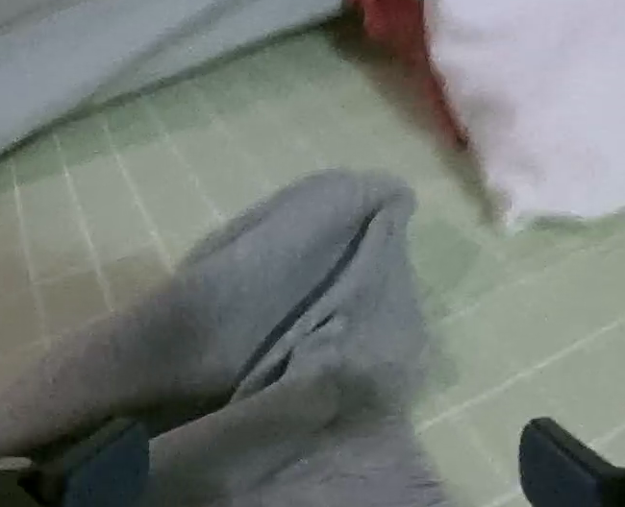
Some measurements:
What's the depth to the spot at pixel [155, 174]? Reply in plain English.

The distance between the camera and the spot at pixel [155, 174] comes out to 43.9 centimeters.

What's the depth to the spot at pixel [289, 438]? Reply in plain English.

The distance between the camera and the spot at pixel [289, 438] comes out to 26.5 centimeters.

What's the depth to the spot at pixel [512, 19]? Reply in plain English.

The distance between the camera and the spot at pixel [512, 19] comes out to 36.5 centimeters.

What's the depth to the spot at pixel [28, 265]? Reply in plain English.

The distance between the camera and the spot at pixel [28, 265] comes out to 38.0 centimeters.

